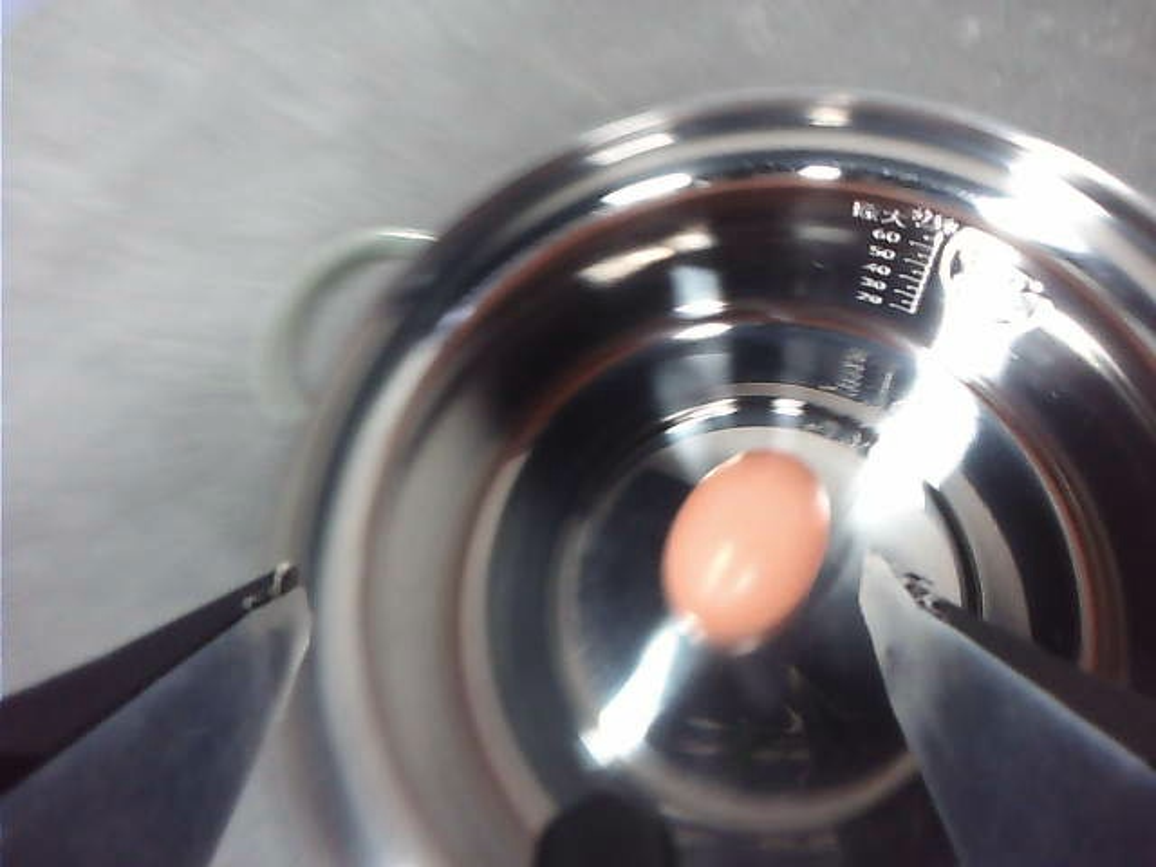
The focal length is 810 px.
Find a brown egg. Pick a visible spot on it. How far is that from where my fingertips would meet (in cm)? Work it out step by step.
Where the fingertips would meet: pixel (591, 588), depth ≈ 13.4 cm
Brown egg: pixel (748, 531), depth ≈ 22.3 cm
Ahead = object depth - fingertip depth = 22.3 - 13.4 = 8.9 cm
Right of the fingertips ≈ 4.3 cm
Down from the fingertips ≈ 0.2 cm
Straight-line distance = sqrt(ahead^2 + right^2 + down^2) = sqrt(8.9^2 + 4.3^2 + 0.2^2) = 9.9 cm
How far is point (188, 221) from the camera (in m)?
0.426
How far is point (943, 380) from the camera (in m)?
0.255
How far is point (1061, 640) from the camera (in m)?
0.231
